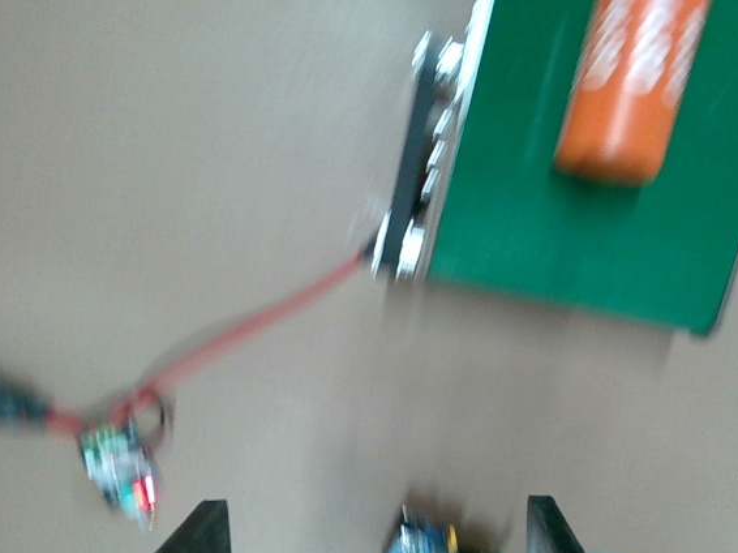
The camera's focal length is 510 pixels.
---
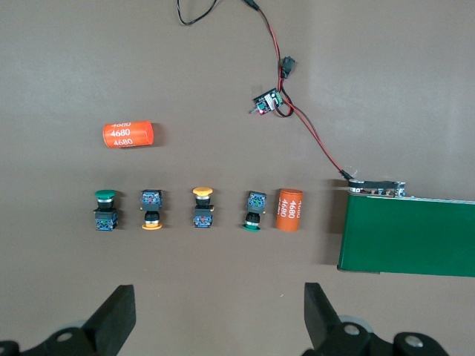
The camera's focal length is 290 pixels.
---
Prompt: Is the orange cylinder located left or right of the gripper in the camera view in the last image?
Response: left

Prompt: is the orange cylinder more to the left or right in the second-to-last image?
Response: right

